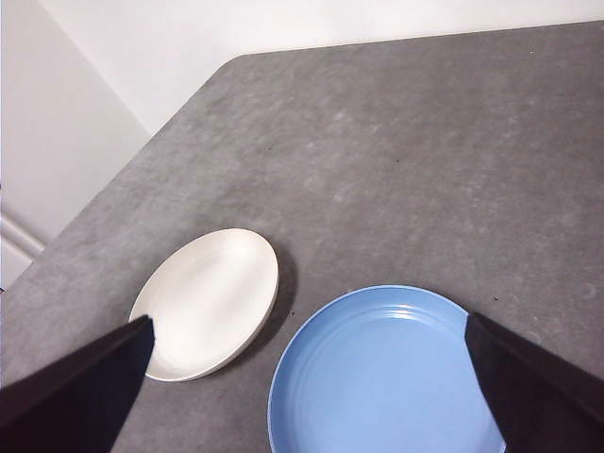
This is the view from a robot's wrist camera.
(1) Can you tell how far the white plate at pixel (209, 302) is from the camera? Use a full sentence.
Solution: The image puts the white plate at pixel (209, 302) at a depth of 51.1 centimeters.
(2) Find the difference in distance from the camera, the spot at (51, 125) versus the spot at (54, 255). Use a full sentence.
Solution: The spot at (51, 125) is more remote from the camera than the spot at (54, 255) by 56.3 centimeters.
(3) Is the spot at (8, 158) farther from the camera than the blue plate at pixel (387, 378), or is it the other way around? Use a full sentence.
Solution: Of the spot at (8, 158) and the blue plate at pixel (387, 378), the one farther from the camera is the spot at (8, 158).
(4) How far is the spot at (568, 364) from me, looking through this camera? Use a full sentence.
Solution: Measured from the camera, the spot at (568, 364) is 9.0 centimeters away.
